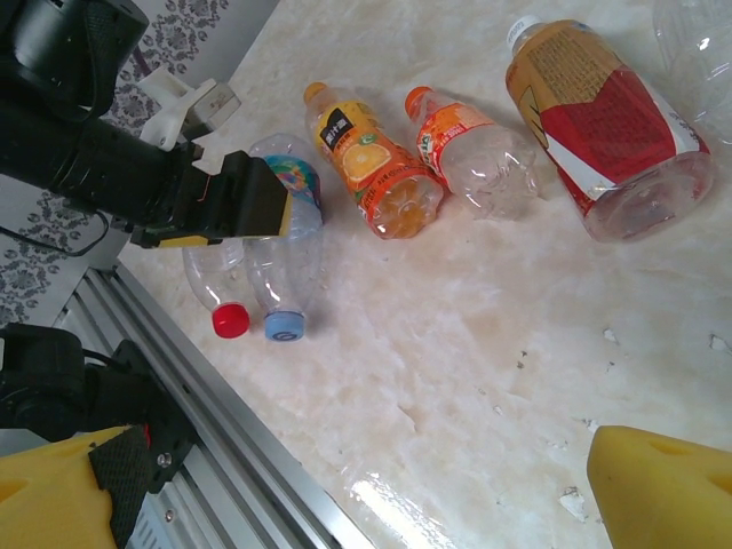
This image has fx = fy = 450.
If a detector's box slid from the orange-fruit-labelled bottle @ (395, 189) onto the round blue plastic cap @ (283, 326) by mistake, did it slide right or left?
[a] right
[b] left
b
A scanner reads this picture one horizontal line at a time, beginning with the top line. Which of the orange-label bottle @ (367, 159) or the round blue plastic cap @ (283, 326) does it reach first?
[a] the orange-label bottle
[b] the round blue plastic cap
a
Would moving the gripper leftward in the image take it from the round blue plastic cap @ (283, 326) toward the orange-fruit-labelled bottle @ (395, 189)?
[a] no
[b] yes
a
